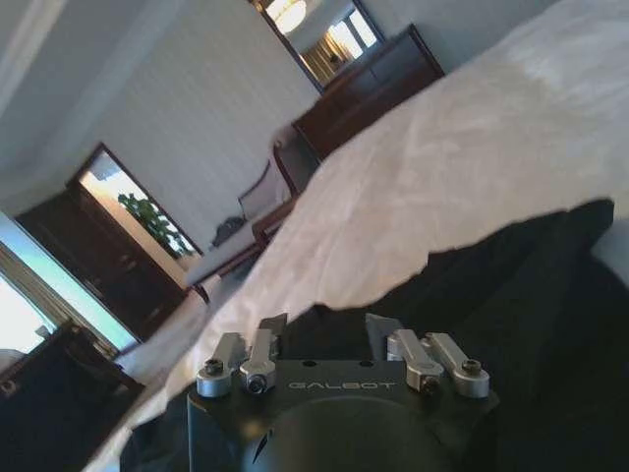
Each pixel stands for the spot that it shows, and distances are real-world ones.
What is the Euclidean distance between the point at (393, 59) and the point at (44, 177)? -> About 4.22 m apart.
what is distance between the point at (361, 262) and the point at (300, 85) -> Just about 3.28 m.
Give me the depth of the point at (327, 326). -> Roughly 0.46 m.
